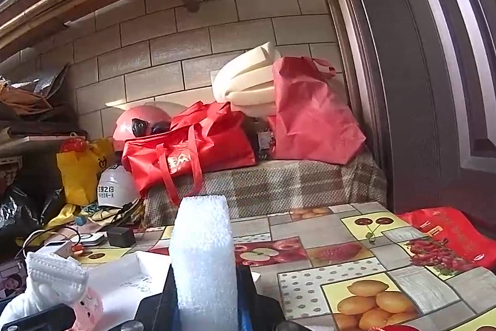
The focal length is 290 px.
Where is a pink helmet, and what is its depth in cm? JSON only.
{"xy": [137, 126], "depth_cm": 98.0}
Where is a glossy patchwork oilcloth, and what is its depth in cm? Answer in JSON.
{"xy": [427, 302], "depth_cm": 24.8}
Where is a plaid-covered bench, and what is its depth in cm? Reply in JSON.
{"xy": [270, 183], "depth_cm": 82.3}
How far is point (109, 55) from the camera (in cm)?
119.6
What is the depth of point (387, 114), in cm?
70.8
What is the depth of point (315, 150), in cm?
75.8
